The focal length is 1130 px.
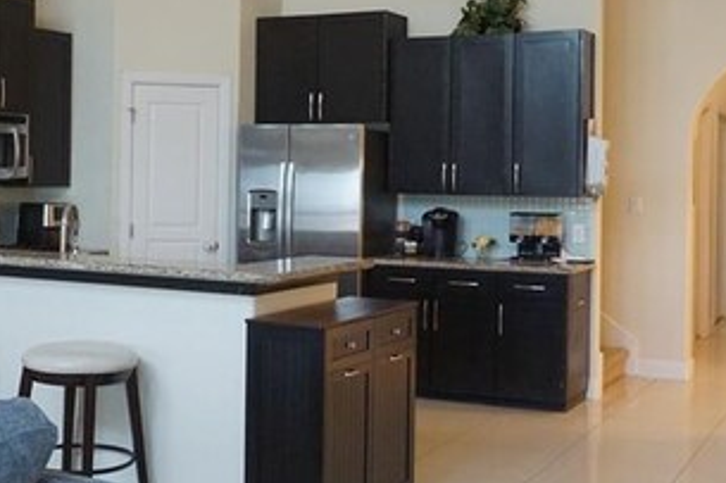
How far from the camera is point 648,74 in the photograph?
27.0ft

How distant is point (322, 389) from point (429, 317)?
3.35m

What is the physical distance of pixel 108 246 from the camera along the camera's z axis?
7216 mm

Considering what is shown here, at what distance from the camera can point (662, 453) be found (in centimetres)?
605

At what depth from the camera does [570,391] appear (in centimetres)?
709

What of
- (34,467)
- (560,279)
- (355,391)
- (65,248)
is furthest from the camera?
(560,279)

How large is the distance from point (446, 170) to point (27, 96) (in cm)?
277

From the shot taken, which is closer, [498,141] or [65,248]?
[65,248]

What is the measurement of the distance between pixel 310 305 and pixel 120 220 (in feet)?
9.73

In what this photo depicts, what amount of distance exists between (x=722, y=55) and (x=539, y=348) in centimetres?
258

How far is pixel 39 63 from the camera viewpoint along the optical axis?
22.7 feet

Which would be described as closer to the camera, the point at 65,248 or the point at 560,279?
the point at 65,248

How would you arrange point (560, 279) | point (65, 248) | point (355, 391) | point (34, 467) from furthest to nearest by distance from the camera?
point (560, 279), point (65, 248), point (355, 391), point (34, 467)

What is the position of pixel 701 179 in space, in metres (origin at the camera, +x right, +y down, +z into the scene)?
(2.97, -0.56, 10.47)

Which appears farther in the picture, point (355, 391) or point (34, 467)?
point (355, 391)

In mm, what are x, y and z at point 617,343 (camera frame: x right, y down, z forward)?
(1791, 718, 8396)

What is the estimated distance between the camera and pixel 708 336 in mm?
10525

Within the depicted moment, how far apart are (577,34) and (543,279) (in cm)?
156

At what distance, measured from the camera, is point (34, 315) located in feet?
15.2

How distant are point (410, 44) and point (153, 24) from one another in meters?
1.72

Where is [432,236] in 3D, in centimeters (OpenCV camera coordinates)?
(46, -4, 775)

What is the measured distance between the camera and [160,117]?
7257 mm

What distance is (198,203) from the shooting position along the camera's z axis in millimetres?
7390
